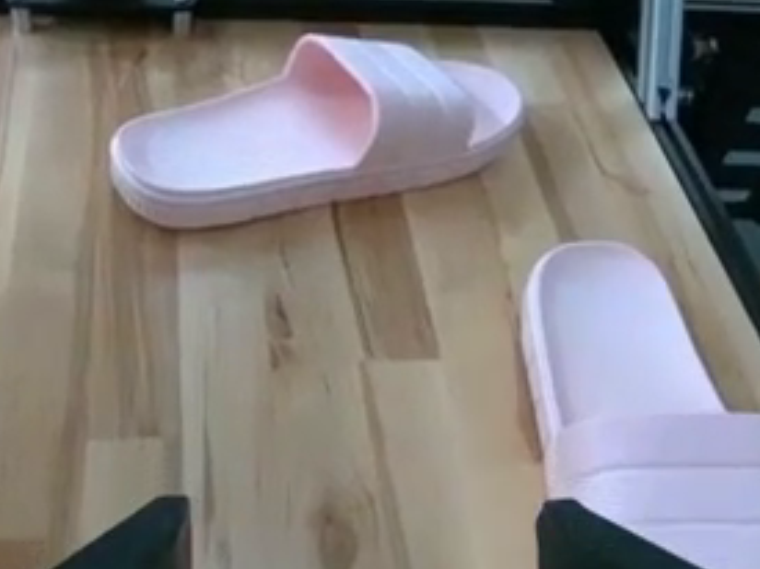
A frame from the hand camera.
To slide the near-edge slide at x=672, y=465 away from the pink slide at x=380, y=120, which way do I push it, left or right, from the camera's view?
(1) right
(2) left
1

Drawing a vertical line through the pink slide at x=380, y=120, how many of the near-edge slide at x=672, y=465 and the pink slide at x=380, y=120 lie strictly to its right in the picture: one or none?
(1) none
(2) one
2

